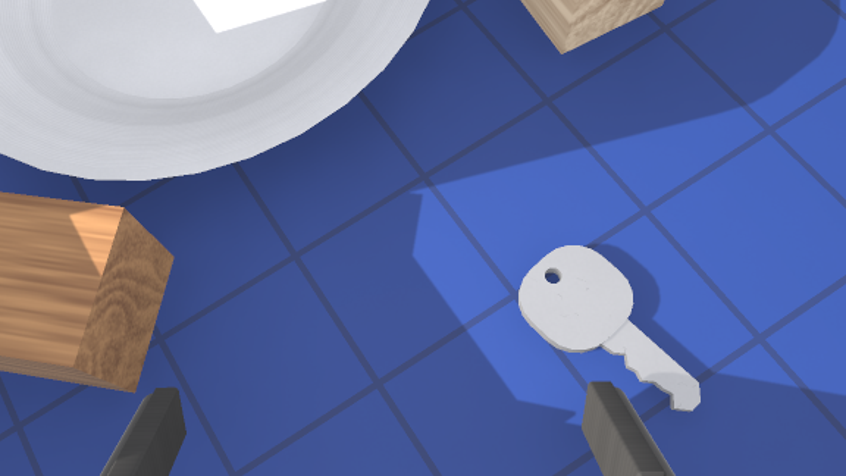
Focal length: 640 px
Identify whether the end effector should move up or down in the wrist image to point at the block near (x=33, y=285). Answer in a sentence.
Seen from the hand camera, aiming at the block near (x=33, y=285) calls for a shift up.

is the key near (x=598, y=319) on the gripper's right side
Yes

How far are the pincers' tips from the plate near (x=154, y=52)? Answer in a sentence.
The separation between the fingertips and the plate near (x=154, y=52) measures 12.1 cm.

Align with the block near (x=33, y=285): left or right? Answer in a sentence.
From the hand's current position, the block near (x=33, y=285) is to the left.

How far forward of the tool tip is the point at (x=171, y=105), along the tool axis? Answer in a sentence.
Ignoring sideways offset, the point at (x=171, y=105) is ahead of the fingertips along the gripper's pointing direction by 6.3 cm.

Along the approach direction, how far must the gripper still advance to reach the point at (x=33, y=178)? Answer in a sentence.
Projected onto the approach axis, the distance from the fingertips to the point at (x=33, y=178) comes to 5.8 cm.

